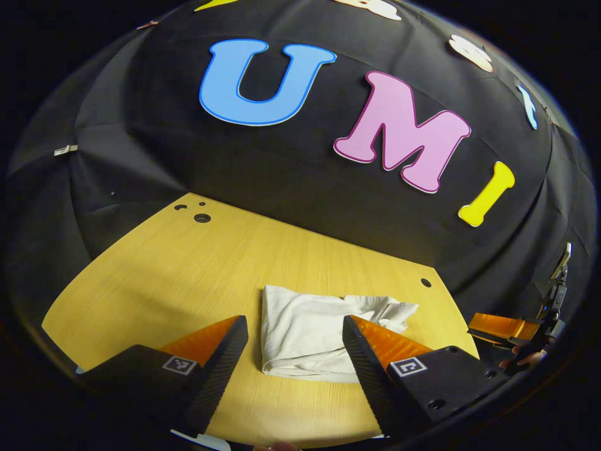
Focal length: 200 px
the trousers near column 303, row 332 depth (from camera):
35.4 cm
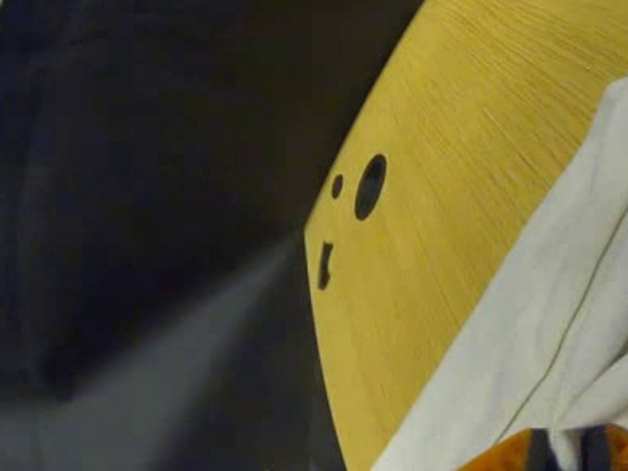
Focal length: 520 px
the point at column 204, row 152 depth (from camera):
47.5 cm
